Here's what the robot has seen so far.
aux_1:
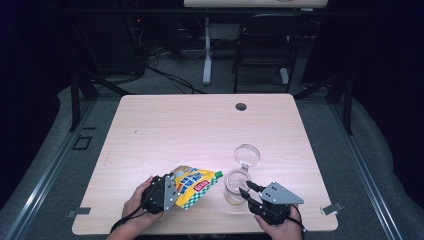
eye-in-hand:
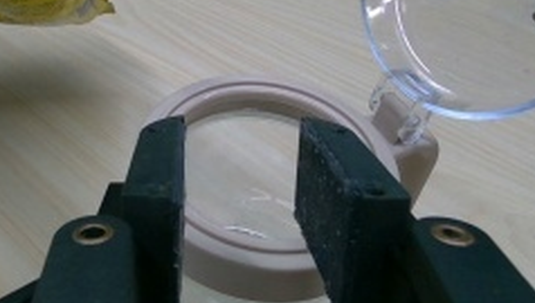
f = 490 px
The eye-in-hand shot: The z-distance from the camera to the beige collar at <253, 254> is 126 millimetres.
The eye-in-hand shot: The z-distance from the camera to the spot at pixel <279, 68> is 343 millimetres.
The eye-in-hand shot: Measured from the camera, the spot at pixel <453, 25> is 159 millimetres away.
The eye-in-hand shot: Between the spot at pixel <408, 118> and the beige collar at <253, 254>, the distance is 70 millimetres.
